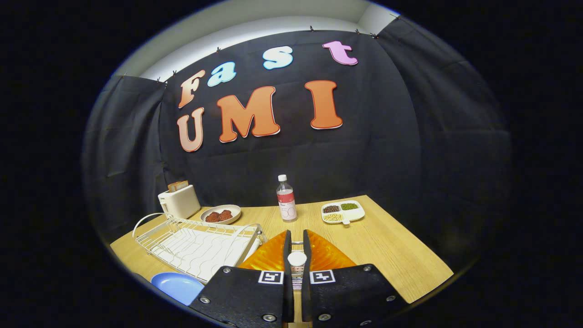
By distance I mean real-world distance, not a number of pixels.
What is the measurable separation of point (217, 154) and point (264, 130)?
0.301 m

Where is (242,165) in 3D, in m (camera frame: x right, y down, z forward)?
(-0.265, -0.028, 0.709)

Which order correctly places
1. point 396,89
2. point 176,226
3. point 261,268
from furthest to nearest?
point 396,89
point 176,226
point 261,268

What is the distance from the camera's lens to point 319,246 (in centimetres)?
10.4

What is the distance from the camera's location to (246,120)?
2.160 ft

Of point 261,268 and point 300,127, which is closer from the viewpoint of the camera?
point 261,268

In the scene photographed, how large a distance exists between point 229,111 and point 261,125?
0.202 metres

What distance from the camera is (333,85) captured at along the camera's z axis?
23.07 inches

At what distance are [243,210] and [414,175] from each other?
0.852 meters

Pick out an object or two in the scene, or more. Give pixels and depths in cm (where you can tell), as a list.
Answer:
- orange ribbed basket [328,255]: 8.9 cm
- wooden table [391,255]: 21.9 cm
- white spoon [296,259]
- clear bottle [287,201]
- blue plate [176,286]
- white toaster [179,202]: 48.5 cm

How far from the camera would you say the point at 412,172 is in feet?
1.891

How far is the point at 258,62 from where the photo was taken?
595mm

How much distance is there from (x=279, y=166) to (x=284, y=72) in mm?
548

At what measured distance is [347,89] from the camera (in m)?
0.583

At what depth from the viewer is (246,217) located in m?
0.545

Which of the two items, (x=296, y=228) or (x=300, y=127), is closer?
(x=296, y=228)

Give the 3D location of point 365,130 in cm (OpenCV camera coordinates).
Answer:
(32.2, -21.2, 61.5)

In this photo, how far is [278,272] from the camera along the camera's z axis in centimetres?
6.6
